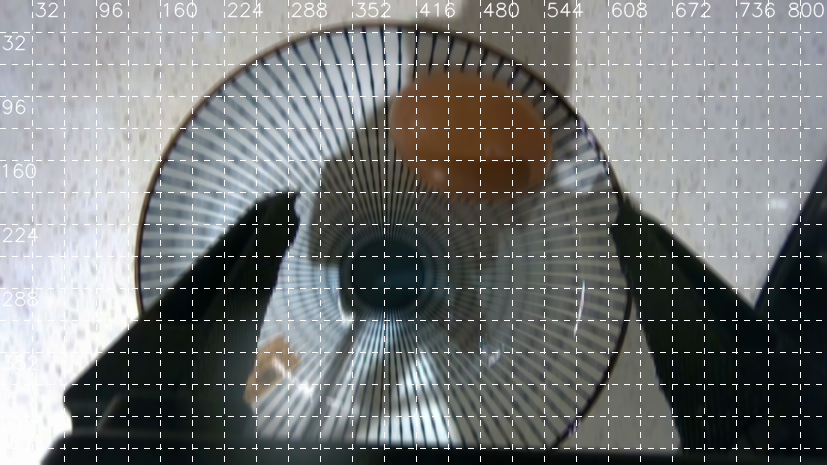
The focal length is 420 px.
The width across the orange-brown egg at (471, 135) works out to 6 centimeters.
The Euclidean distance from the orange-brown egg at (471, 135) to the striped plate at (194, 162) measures 10 centimeters.
